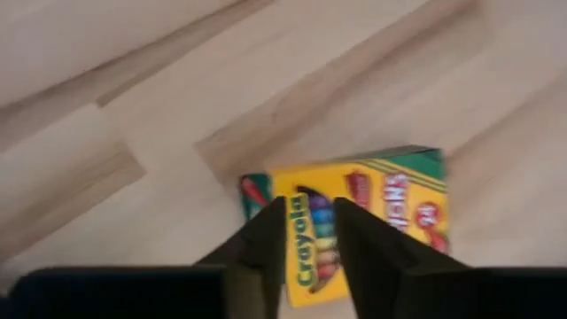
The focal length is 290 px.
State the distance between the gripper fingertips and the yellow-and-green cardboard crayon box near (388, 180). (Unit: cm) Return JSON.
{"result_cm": 6.4}
